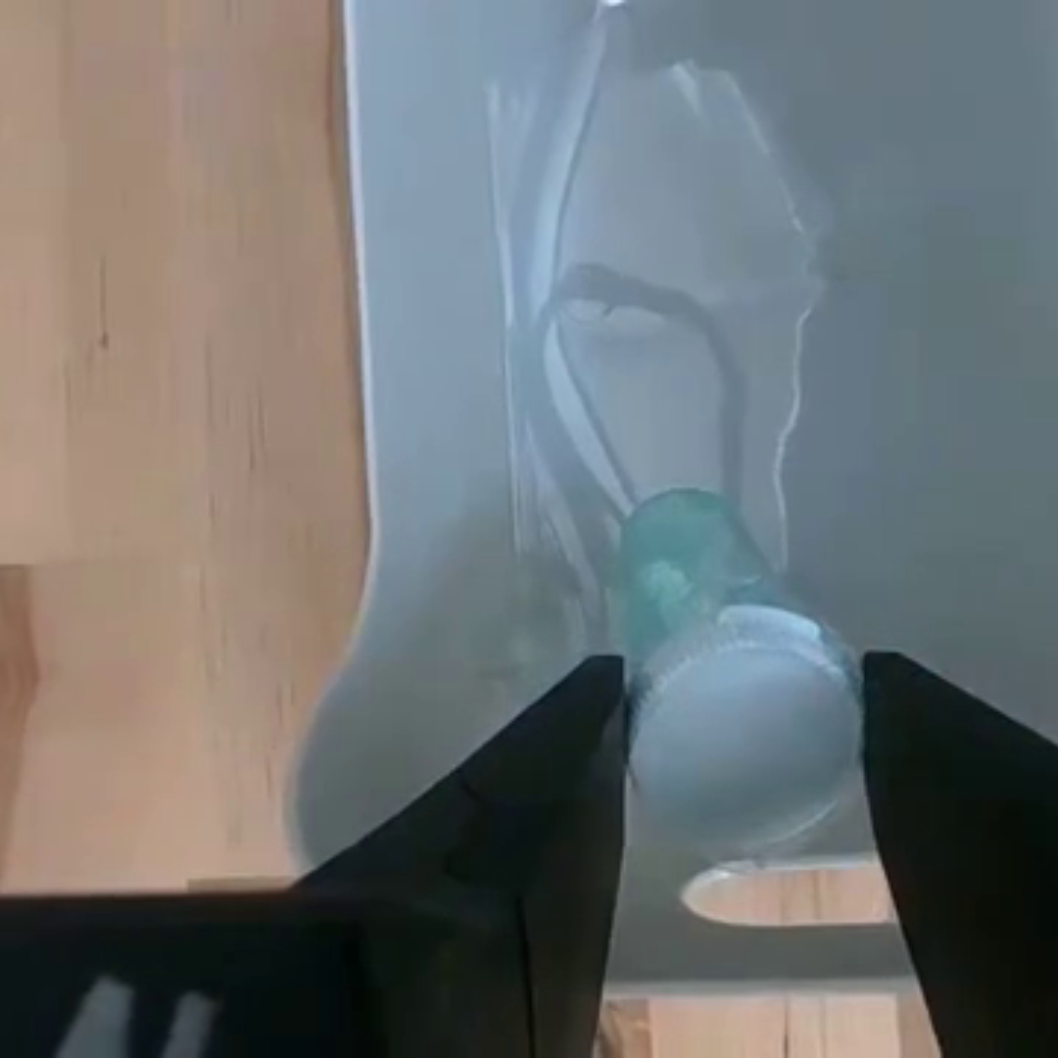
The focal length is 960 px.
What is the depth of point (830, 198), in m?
0.177
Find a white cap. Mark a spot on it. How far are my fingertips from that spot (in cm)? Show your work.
Where the fingertips would meet: pixel (764, 694), depth: about 10.9 cm
White cap: pixel (747, 689), depth: about 9.8 cm
Forward = object depth - fingertip depth = 9.8 - 10.9 = -1.1 cm
Right of the fingertips: about -0.3 cm
Down from the fingertips: about -0.2 cm
Straight-line distance = sqrt(forward^2 + right^2 + down^2) = sqrt((-1.1)^2 + (-0.3)^2 + (-0.2)^2) = 1.2 cm
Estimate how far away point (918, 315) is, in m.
0.174
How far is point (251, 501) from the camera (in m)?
0.184
